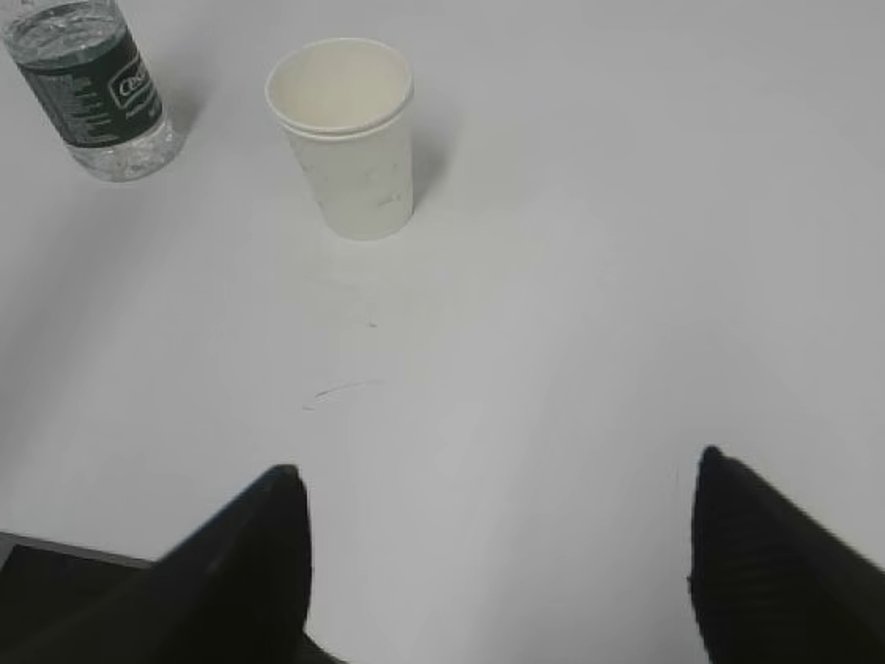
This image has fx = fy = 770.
For my lab report, what is the width of the cup at (350, 137)? Tell me briefly.

Somewhere near 6.2 centimetres.

Let me know the length of the cup at (350, 137). Tell me briefly.

close to 10.3 centimetres

What's the range from the camera to the cup at (350, 137)? Tell me briefly.

Maybe 36.5 centimetres.

